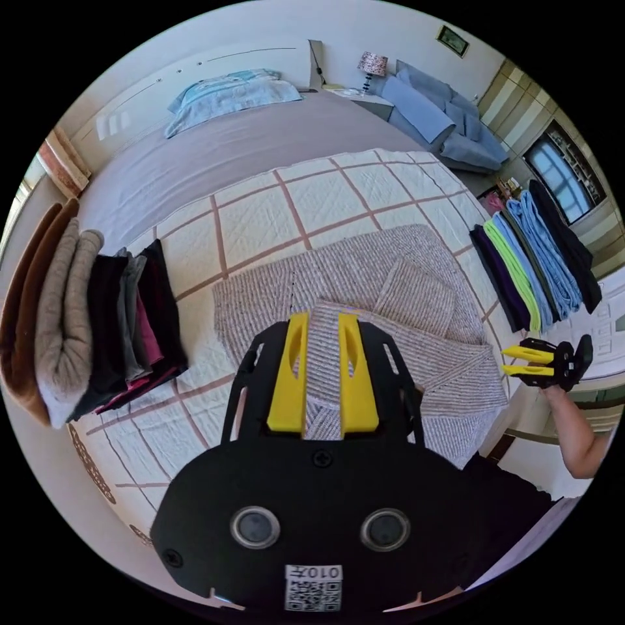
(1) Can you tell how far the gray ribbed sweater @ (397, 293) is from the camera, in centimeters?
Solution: Around 37.6 cm
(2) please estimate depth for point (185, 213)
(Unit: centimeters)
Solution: Around 39.6 cm
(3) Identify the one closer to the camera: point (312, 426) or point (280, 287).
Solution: Point (312, 426)
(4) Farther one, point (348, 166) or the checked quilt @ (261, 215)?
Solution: Point (348, 166)
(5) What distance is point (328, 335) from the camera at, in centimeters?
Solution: Around 34.9 cm
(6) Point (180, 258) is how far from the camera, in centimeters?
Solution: Around 36.9 cm
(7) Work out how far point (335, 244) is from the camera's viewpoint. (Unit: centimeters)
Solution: Around 39.3 cm
